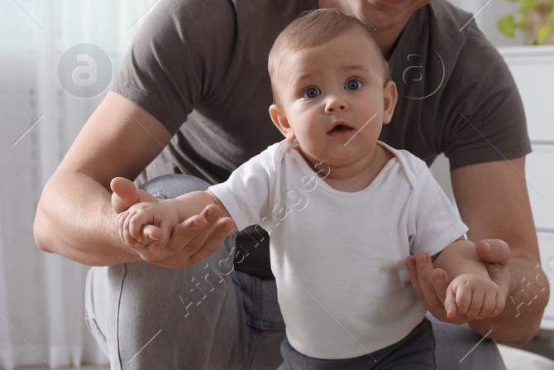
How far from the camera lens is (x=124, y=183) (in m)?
1.13

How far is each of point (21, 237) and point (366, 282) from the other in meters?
1.94

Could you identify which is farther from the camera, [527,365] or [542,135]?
[542,135]

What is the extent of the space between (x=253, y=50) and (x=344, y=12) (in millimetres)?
130

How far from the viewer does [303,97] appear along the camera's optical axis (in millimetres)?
1167

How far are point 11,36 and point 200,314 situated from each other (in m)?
1.77

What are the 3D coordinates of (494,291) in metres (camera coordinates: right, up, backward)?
(0.20, -0.10, -1.11)

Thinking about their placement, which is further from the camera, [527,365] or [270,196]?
[527,365]

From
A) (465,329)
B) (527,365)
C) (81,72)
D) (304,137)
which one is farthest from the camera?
(81,72)

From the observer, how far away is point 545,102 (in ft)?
10.1

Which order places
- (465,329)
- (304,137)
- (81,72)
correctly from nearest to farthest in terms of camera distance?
(304,137)
(465,329)
(81,72)

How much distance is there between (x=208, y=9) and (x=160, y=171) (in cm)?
25

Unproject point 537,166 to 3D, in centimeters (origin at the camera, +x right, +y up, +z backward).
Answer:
(65, 4, -310)

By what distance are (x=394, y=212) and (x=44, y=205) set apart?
39 cm

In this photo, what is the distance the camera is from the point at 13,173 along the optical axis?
2.94 meters

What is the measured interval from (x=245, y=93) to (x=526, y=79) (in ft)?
6.08

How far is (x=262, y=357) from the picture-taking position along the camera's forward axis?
1409mm

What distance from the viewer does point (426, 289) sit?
3.77 ft

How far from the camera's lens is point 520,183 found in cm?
144

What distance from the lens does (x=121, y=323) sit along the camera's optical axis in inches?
51.8

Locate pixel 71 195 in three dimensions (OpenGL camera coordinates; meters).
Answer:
(-0.21, -0.01, -1.28)

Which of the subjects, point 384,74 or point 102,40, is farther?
point 102,40

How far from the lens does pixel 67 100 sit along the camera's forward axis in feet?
9.78
